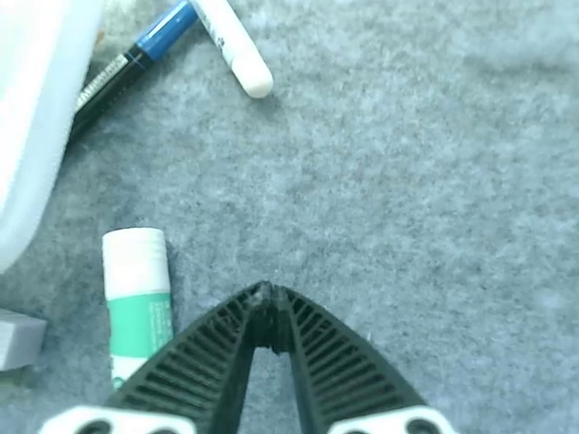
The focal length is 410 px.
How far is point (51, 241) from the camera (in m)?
0.153
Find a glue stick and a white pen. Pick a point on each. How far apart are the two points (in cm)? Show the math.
Glue stick: pixel (137, 293), depth ~ 13.0 cm
White pen: pixel (231, 41), depth ~ 14.5 cm
Offset across the image ~ 9.1 cm
Depth offset = 14.5 - 13.0 = 1.5 cm
Total distance = sqrt(offset across the image**2 + depth offset**2) = sqrt(9.1**2 + 1.5**2) = 9.2 cm
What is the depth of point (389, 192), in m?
0.142
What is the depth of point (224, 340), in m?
0.100
